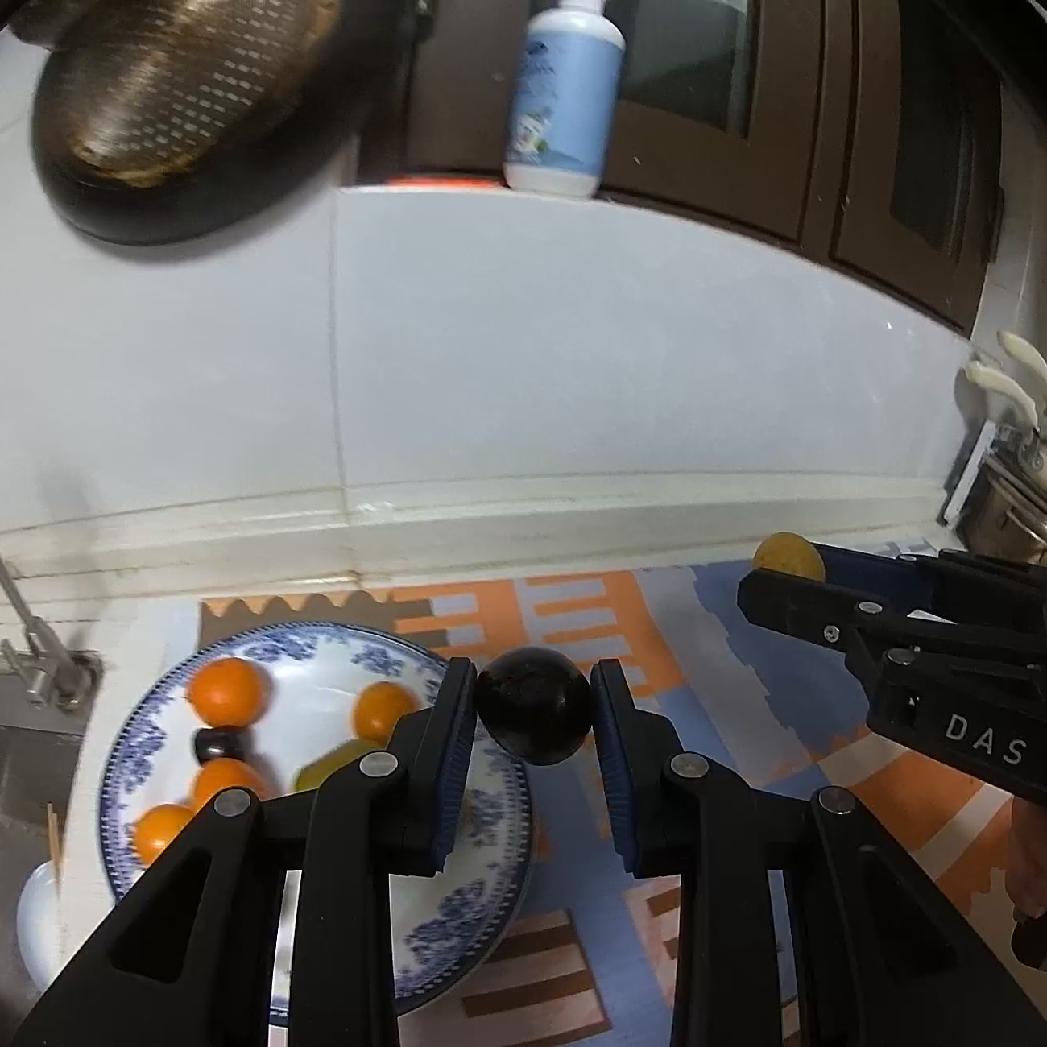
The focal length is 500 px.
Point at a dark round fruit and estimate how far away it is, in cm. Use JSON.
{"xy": [531, 696], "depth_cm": 10.6}
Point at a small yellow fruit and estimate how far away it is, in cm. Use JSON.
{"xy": [787, 554], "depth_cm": 15.9}
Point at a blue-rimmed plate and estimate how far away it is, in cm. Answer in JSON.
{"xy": [451, 917], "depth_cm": 15.7}
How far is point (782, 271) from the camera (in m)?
0.284
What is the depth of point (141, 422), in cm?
23.0
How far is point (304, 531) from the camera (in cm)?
29.8
